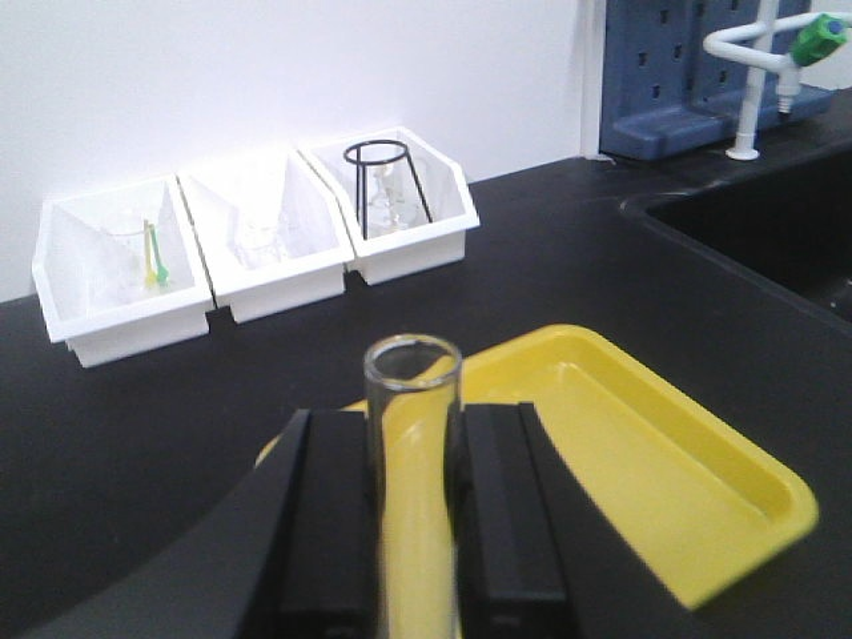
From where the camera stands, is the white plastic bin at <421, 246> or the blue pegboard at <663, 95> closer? The white plastic bin
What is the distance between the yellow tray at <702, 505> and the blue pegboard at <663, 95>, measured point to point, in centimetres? 76.0 centimetres
